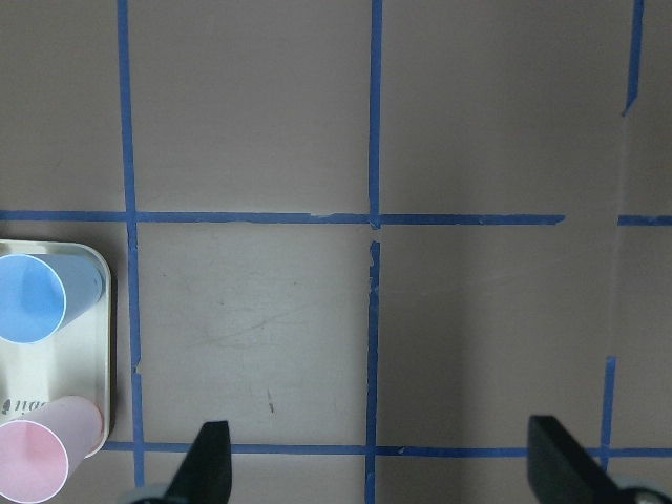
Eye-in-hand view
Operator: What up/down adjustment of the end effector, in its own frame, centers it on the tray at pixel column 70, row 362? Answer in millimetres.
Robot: 92mm down
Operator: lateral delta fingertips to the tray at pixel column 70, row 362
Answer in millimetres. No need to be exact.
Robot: 289mm to the left
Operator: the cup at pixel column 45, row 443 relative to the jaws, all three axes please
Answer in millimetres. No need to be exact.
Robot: 293mm to the left, 156mm down, 282mm forward
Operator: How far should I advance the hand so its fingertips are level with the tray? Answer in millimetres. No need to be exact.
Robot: about 327mm
